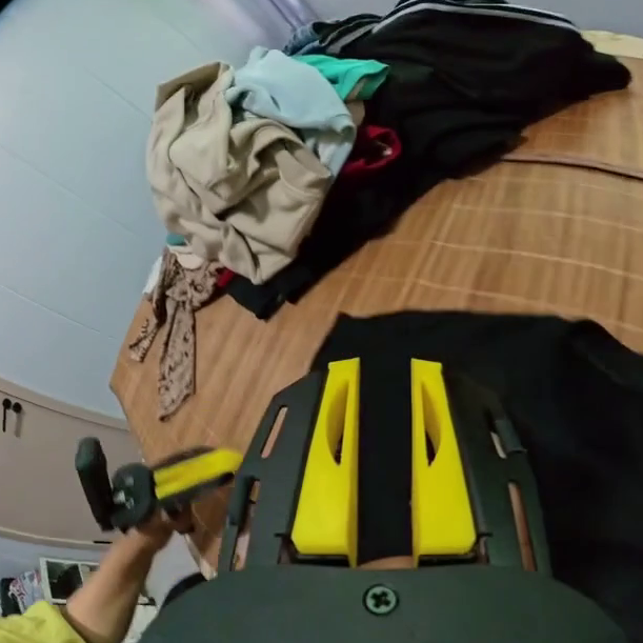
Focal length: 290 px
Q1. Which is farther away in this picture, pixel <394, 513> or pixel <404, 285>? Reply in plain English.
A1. Seen from the camera, of pixel <394, 513> and pixel <404, 285> the further one is pixel <404, 285>.

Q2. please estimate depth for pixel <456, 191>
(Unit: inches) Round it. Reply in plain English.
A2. The distance from the camera to pixel <456, 191> is 16 inches.

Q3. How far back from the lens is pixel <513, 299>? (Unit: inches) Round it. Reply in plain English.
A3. Pixel <513, 299> appears at a camera distance of 11 inches.

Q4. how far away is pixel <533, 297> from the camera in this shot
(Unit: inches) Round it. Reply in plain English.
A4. By my estimate, pixel <533, 297> is 11 inches from the camera.

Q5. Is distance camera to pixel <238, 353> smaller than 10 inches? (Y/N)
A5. N

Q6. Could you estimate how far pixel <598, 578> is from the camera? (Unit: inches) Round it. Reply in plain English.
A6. The distance from the camera to pixel <598, 578> is 4 inches.

